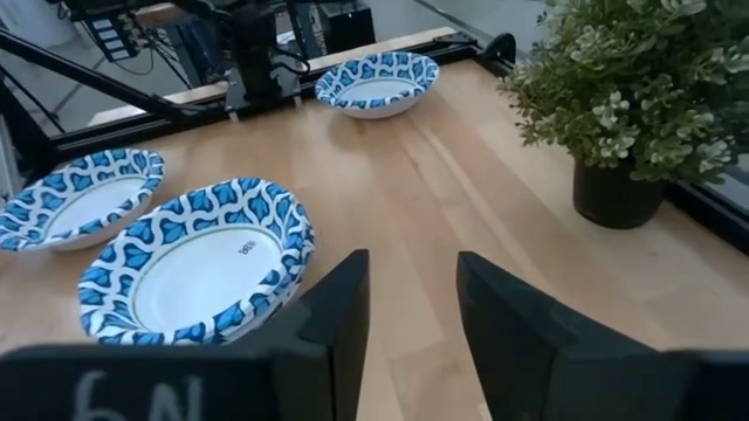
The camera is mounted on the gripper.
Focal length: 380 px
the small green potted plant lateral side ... Right
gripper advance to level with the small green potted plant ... 5.9 inches
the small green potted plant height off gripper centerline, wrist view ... Up 1.7 inches
